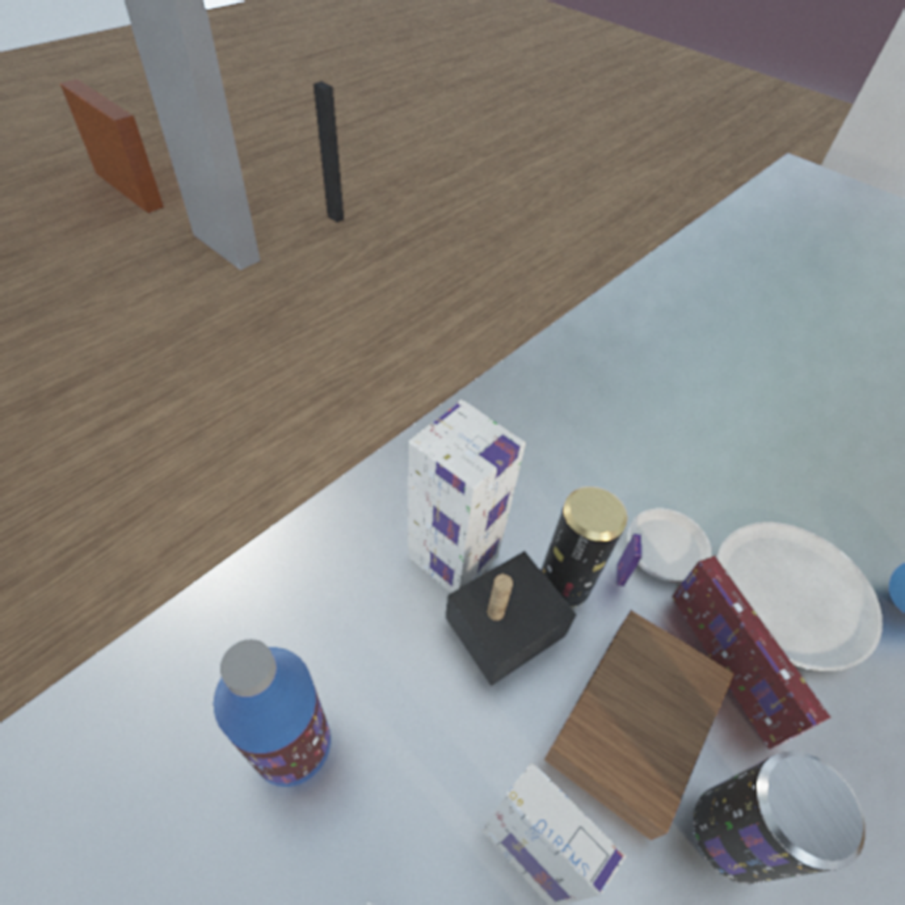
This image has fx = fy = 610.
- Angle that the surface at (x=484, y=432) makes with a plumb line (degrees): 90°
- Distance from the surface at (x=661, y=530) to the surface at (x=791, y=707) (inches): 8 inches
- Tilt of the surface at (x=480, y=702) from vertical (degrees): 90°
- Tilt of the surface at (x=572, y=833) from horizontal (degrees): 0°
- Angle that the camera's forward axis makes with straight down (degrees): 39°
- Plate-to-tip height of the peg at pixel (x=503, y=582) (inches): 2 inches
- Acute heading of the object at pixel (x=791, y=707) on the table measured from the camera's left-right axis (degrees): 69°
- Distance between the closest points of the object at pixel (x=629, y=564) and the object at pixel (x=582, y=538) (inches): 1 inch
